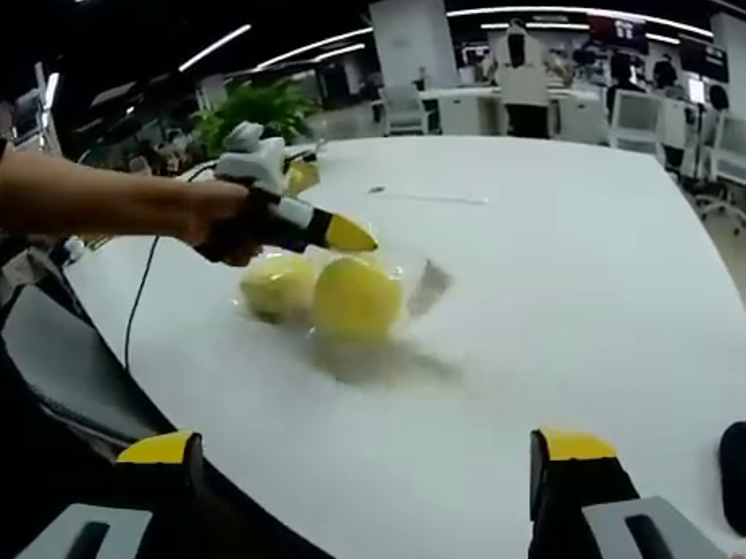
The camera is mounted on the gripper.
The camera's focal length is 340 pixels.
The potted plant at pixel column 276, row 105 is the target; the vertical direction the round yellow sample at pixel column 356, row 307 needs to travel in the image is up.
the depth move for the round yellow sample to reach the potted plant, relative to the camera, is farther
